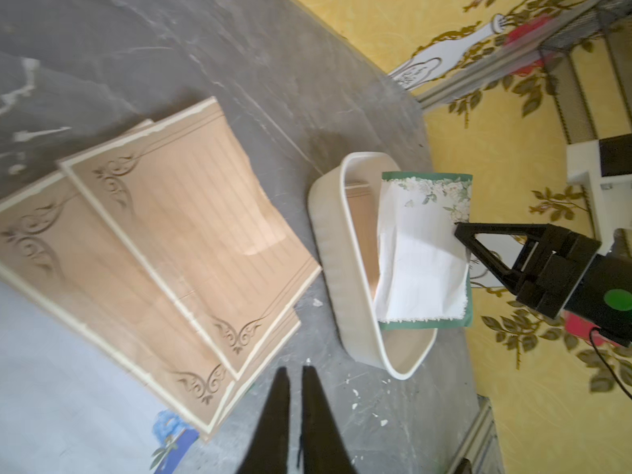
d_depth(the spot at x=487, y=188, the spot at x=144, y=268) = 52 cm
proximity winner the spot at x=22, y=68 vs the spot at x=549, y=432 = the spot at x=22, y=68
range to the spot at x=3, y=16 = 15 cm
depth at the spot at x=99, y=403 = 15 cm
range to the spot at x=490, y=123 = 69 cm
